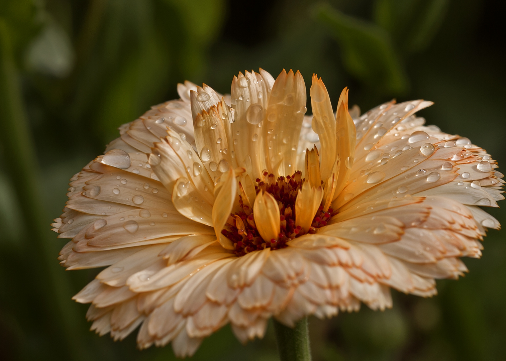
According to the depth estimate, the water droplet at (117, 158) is 110 millimeters from the camera.
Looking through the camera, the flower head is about 101 millimeters away.
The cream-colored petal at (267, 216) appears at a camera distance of 102 millimeters.
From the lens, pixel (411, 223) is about 93 millimeters away.
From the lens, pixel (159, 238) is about 103 millimeters away.
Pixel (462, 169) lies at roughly 103 millimeters from the camera.
